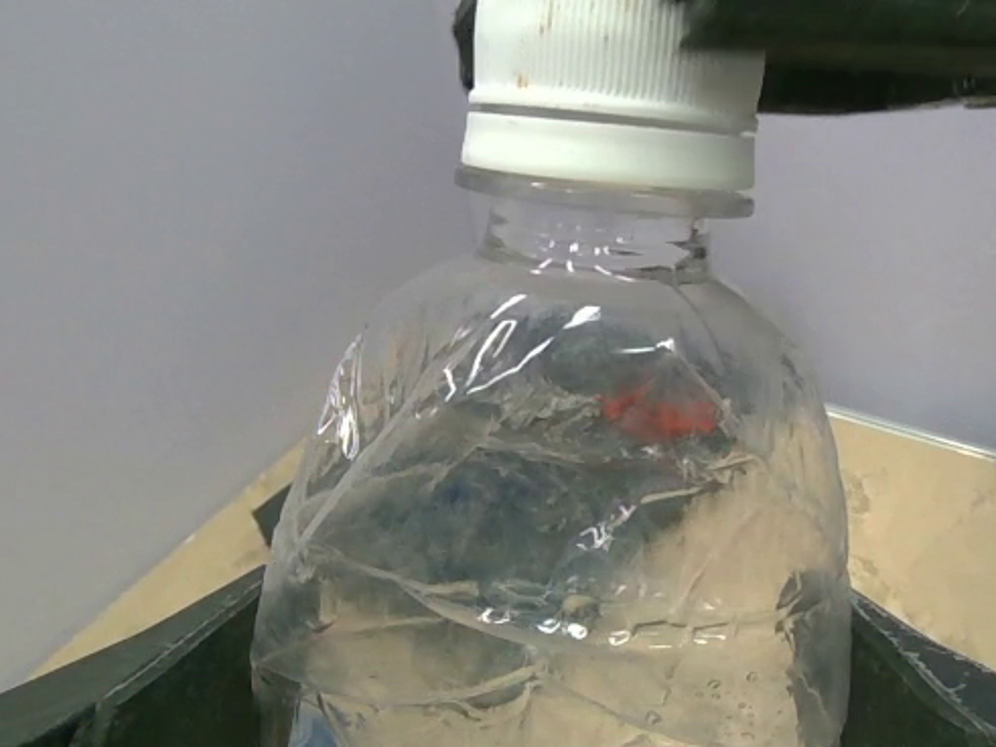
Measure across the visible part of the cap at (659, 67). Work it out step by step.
Real span ≈ 2.9 cm
Edge pixels: (476, 51), (760, 77)
Apparent span = √((760 - 476)² + (77 - 51)²) = 285 px
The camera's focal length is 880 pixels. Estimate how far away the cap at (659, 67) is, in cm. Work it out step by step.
Distance = focal length × real span / apparent span = 880 × 2.9 / 285 = 9.0 cm
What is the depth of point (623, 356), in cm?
8.8
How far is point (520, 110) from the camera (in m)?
0.09
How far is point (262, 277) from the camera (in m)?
0.80
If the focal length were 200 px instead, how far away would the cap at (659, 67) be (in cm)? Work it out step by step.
Distance = focal length × real span / apparent span = 200 × 2.9 / 285 = 2.0 cm
